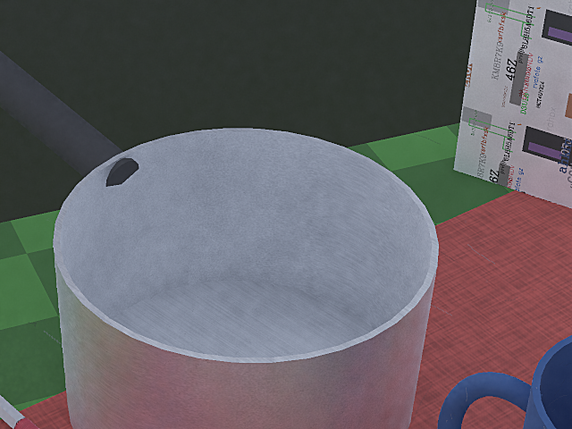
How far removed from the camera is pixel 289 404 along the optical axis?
2.030 feet

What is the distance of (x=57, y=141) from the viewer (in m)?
0.723

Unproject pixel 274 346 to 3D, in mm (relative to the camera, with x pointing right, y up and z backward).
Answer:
(-6, -65, -747)

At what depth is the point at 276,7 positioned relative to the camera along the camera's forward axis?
4.045 ft

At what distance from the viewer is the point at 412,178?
87.7 cm

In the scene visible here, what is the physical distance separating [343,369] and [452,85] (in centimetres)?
77.8

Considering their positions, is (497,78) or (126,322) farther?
(497,78)

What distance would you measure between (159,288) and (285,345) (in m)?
0.074

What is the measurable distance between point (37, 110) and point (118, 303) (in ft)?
0.344

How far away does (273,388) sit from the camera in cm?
61.1

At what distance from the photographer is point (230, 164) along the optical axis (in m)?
0.745

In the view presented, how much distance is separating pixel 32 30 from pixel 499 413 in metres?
0.570

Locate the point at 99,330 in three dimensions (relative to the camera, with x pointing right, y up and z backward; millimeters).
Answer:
(-77, -48, -623)

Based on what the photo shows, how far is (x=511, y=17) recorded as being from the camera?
32.00 inches

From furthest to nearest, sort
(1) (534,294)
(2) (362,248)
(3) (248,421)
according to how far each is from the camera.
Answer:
(1) (534,294), (2) (362,248), (3) (248,421)

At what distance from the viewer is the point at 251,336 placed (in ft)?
2.466

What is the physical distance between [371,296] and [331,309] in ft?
0.090

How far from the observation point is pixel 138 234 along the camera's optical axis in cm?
74.5

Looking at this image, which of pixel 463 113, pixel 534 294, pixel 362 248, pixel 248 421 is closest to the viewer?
pixel 248 421

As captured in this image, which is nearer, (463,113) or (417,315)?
(417,315)

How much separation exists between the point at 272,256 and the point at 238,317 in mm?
37

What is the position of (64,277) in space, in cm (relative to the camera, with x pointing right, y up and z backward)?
(-9.3, -2.7, -63.8)
